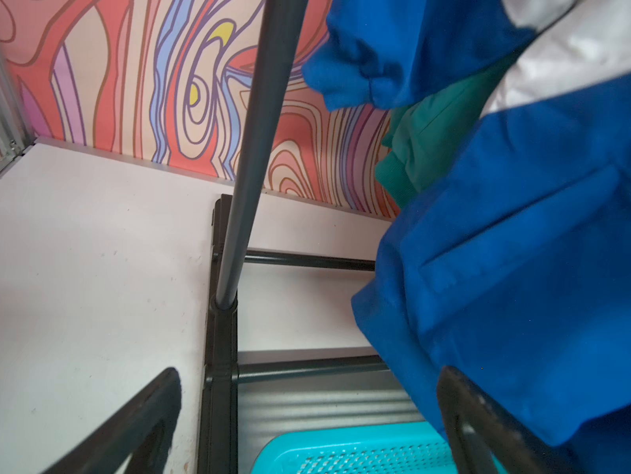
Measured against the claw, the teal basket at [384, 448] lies right.
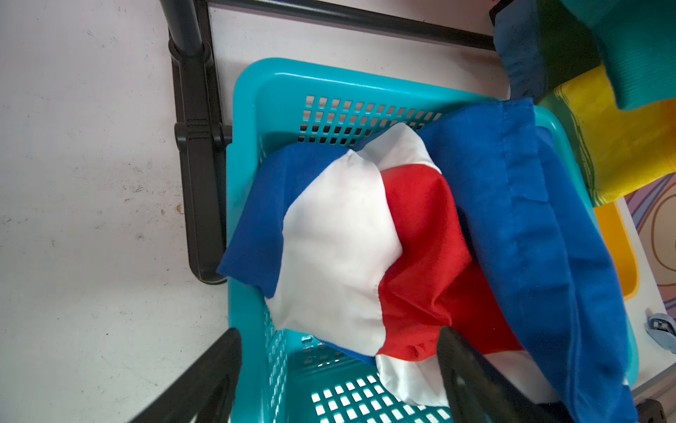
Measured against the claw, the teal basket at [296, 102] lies left.
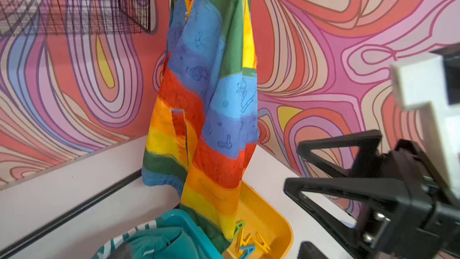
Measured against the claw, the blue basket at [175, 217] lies left.
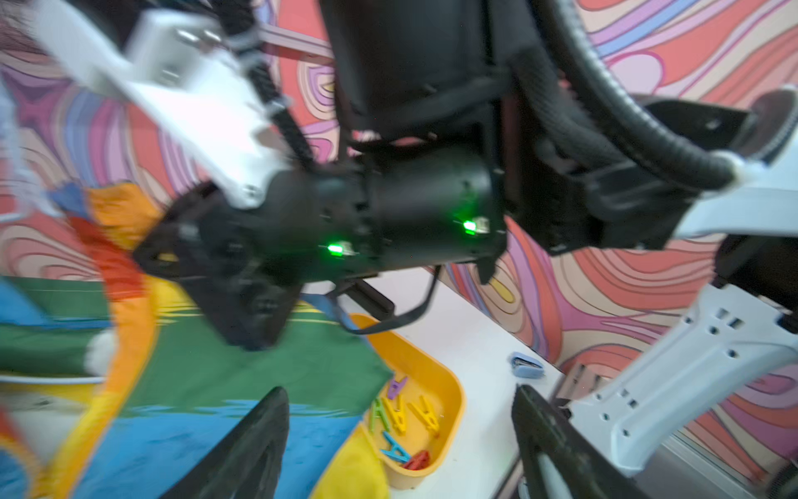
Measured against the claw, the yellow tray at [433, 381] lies right.
